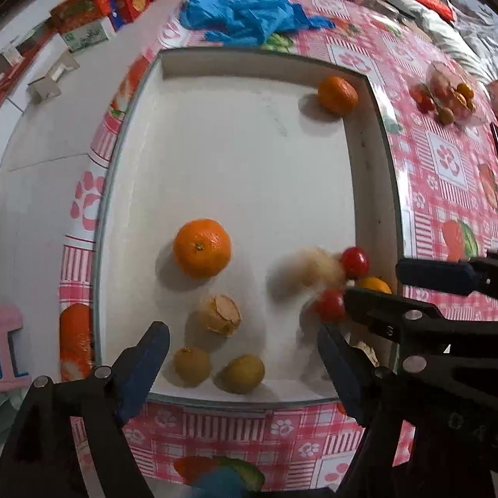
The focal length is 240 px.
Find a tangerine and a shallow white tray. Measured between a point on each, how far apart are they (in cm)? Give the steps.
Tangerine: at (201, 246), depth ≈ 13.6 cm
Shallow white tray: at (226, 135), depth ≈ 17.5 cm
Offset in the image plane ≈ 9.6 cm
Depth offset = 17.5 − 13.6 = 3.9 cm
Distance = √(offset in the image plane² + depth offset²) = √(9.6² + 3.9²) = 10.4 cm
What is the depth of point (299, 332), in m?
0.17
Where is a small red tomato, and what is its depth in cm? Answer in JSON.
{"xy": [328, 305], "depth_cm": 15.3}
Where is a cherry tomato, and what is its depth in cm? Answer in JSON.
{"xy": [354, 260], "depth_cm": 15.4}
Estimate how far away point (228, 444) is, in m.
0.16
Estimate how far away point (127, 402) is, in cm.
6.4
